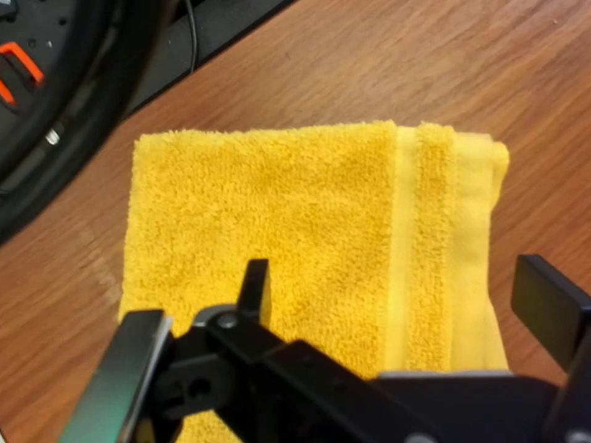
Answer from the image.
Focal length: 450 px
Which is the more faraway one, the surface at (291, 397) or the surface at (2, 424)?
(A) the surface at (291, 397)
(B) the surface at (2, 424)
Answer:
B
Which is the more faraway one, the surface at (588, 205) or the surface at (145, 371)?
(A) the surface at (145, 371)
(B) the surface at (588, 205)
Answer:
B
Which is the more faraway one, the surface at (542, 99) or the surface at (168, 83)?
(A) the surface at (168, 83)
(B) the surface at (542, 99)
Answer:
A
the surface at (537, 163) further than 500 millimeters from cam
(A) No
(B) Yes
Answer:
A
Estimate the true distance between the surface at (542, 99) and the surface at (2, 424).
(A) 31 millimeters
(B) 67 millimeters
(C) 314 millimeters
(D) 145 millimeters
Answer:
C
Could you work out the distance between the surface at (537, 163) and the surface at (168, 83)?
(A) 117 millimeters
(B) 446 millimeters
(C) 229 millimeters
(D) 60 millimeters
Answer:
C
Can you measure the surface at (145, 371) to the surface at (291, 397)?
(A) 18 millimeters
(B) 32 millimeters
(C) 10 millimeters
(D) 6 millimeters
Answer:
B
